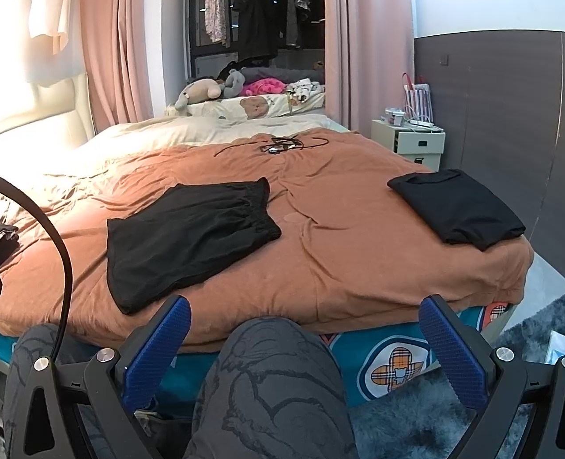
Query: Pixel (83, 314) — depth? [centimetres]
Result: 34.6 centimetres.
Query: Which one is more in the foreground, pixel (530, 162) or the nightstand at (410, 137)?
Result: Pixel (530, 162).
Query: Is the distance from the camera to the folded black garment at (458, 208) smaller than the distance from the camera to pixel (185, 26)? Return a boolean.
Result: True
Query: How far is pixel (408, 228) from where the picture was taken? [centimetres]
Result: 51.1 centimetres.
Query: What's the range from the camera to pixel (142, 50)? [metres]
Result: 1.384 metres.
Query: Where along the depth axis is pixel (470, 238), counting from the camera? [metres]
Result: 0.430 metres.
